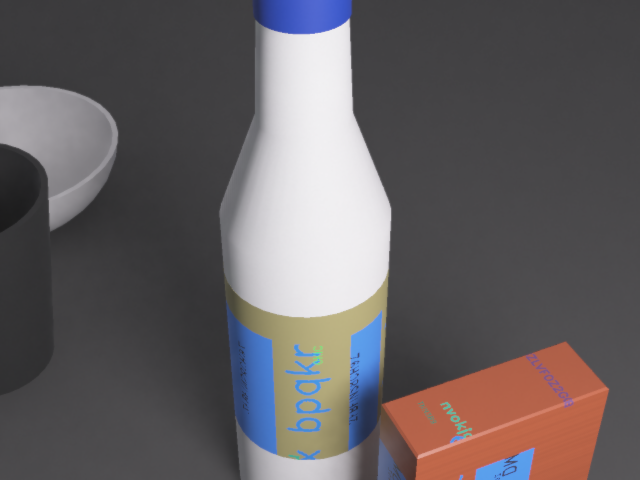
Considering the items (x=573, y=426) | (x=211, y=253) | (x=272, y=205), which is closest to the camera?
(x=272, y=205)

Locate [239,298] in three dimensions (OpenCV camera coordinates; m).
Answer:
(-0.028, 0.020, 0.367)

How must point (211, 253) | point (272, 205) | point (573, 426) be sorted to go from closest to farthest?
point (272, 205) < point (573, 426) < point (211, 253)

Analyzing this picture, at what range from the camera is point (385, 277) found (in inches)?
14.70

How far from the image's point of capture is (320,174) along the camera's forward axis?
33.4 cm

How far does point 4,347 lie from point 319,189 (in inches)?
7.93

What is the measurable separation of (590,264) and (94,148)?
0.939 ft

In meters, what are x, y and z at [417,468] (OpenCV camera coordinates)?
(0.032, 0.075, 0.343)

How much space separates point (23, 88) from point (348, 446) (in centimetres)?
32.9

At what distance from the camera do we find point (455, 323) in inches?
20.57

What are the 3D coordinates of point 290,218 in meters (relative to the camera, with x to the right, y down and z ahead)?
(-0.010, -0.007, 0.339)

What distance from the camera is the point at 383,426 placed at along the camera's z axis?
0.362 metres

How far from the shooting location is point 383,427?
36.2cm

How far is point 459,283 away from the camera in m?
0.546

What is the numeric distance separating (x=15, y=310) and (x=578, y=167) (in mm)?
343

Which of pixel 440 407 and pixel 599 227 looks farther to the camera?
pixel 599 227

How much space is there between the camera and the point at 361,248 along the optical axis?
0.348 metres

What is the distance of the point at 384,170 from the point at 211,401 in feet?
0.672

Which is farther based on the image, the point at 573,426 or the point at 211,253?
the point at 211,253

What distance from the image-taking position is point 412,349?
0.508 metres

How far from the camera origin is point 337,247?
0.343 metres
